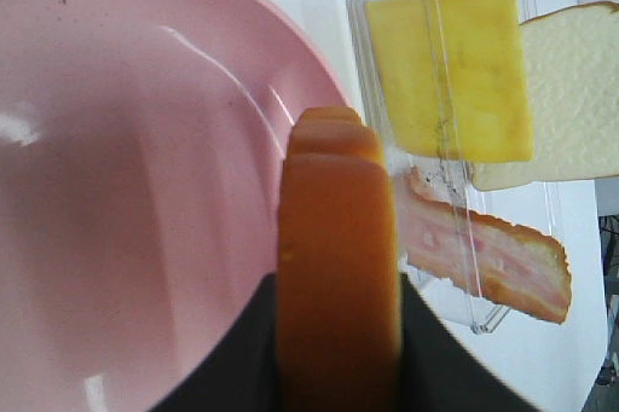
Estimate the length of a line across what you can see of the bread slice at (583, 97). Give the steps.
Physical size ≈ 10.1 cm
Opposite edges: (573, 8), (592, 177)
Apparent size = √((592 - 573)² + (177 - 8)²) = 170 px
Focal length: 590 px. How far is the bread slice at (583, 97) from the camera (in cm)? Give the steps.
Depth = focal length × physical size / apparent size = 590 × 10.1 / 170 = 35.1 cm
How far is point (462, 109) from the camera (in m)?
0.276
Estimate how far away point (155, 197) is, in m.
0.203
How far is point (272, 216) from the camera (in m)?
0.245
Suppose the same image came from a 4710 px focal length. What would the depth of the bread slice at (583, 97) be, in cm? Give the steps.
Depth = focal length × physical size / apparent size = 4710 × 10.1 / 170 = 279.8 cm
